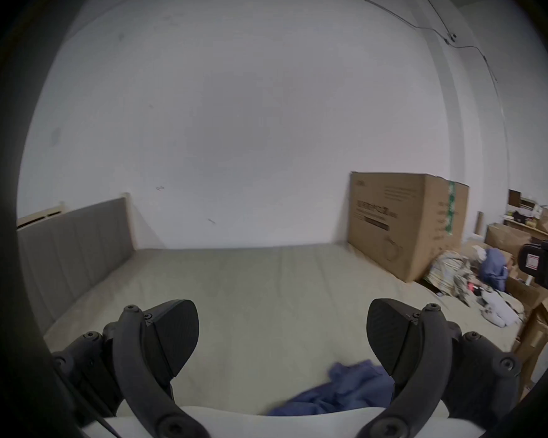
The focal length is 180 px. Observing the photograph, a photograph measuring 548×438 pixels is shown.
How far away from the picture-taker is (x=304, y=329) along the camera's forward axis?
1.515ft

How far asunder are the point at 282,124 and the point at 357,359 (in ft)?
3.816

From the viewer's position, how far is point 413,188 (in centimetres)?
60.8

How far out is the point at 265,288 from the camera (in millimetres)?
680

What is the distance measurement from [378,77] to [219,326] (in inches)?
72.79

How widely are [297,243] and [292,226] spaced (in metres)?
0.127

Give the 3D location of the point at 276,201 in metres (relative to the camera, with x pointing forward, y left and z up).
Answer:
(1.091, -0.014, 0.109)

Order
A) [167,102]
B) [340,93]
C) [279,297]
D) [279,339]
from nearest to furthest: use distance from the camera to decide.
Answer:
1. [279,339]
2. [279,297]
3. [167,102]
4. [340,93]

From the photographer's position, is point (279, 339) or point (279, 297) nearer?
point (279, 339)

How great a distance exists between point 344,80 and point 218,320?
1.554 meters

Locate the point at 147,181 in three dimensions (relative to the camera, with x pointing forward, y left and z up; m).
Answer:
(0.943, 0.814, 0.236)

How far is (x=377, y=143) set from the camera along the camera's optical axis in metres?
1.088

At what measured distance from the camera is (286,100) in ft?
3.128

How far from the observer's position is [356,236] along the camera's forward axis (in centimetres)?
108.8

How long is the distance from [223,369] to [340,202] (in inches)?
44.36

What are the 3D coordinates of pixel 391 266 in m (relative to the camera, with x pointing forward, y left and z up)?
(0.749, -0.594, -0.242)

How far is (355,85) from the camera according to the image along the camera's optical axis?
96.6 cm

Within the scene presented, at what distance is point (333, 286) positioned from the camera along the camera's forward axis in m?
0.679

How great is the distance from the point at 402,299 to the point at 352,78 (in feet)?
4.704

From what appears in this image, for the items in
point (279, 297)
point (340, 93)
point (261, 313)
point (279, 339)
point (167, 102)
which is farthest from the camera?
point (340, 93)

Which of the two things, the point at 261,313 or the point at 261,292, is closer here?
the point at 261,313

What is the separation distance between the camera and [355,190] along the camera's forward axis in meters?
1.090

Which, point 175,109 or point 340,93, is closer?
point 175,109
